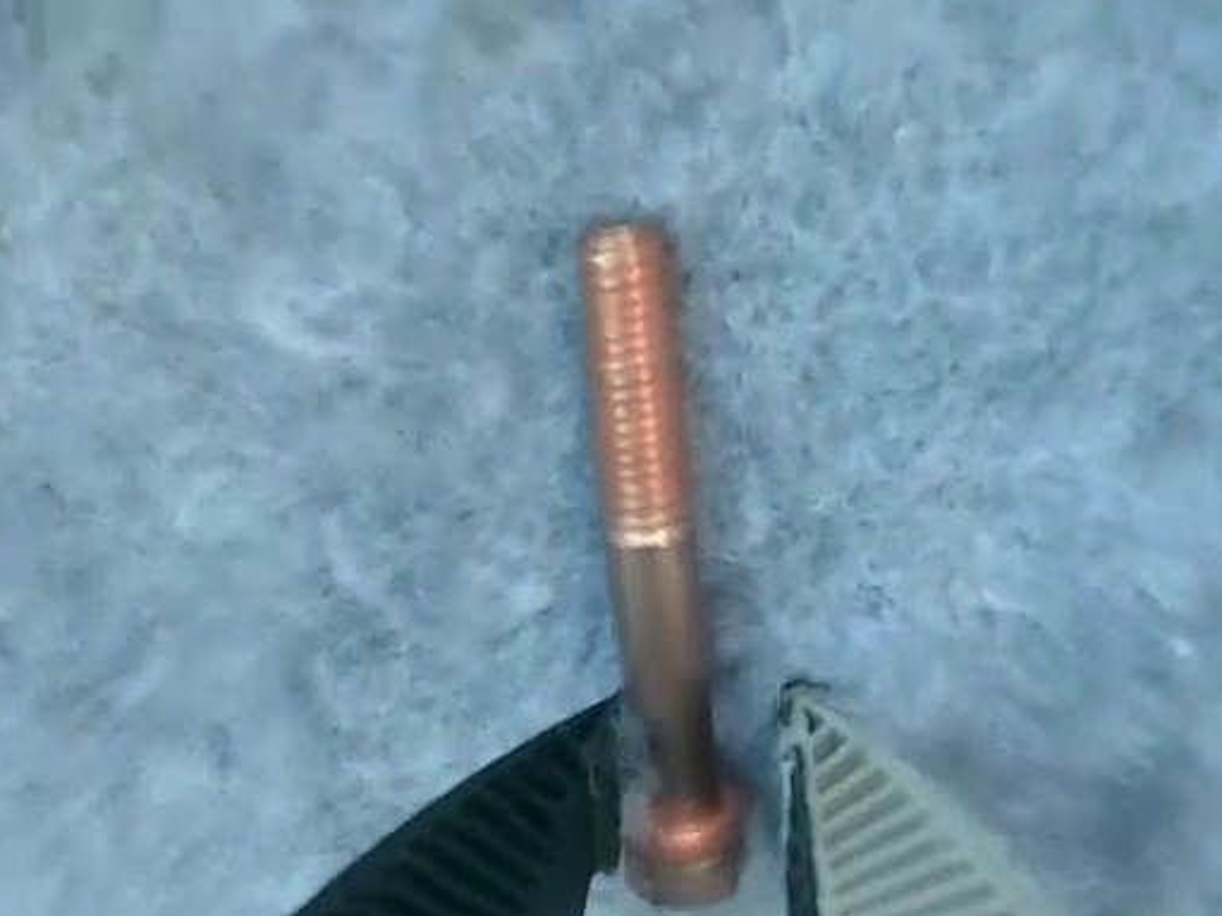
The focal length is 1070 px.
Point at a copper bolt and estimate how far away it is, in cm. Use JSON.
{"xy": [687, 838], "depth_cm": 11.7}
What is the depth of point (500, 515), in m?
0.116
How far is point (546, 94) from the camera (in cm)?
9.7
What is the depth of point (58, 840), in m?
0.139
